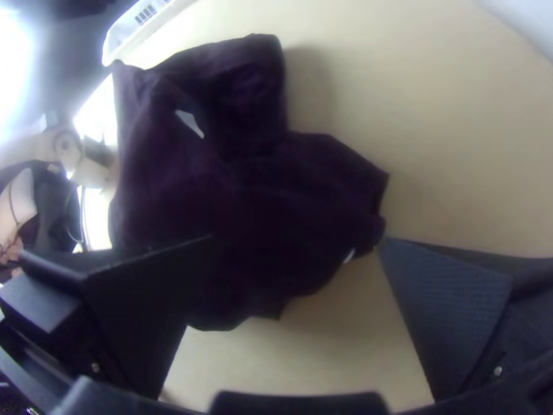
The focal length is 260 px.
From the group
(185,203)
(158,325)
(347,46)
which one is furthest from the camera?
(347,46)

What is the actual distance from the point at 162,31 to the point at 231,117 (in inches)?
16.37

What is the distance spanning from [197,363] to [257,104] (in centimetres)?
30.1

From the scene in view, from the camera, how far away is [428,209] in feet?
0.72

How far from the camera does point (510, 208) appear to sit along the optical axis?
7.39 inches

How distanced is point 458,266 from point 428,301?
21mm

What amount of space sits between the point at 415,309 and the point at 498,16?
1.606ft

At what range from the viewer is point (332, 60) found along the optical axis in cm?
29.0

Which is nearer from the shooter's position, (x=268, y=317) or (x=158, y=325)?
(x=158, y=325)

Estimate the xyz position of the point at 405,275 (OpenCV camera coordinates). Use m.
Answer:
(0.046, 0.026, 0.087)

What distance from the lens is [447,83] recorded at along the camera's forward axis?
0.767ft

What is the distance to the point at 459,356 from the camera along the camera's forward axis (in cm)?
5.2

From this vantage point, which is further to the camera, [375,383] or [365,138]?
[365,138]

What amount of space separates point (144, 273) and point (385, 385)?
0.805ft

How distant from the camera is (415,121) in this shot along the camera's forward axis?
0.788ft

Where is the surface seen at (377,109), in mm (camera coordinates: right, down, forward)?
(109, -105, 257)

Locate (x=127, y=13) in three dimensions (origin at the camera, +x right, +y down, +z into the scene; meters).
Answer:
(-0.556, -0.656, 0.634)

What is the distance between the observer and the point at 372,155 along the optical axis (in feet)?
0.82

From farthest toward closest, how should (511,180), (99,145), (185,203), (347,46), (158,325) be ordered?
(99,145)
(347,46)
(511,180)
(185,203)
(158,325)

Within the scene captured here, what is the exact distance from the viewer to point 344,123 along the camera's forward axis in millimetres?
267

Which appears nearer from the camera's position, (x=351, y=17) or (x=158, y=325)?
(x=158, y=325)

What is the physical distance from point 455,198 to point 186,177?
234mm

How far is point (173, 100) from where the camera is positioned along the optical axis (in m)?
0.17
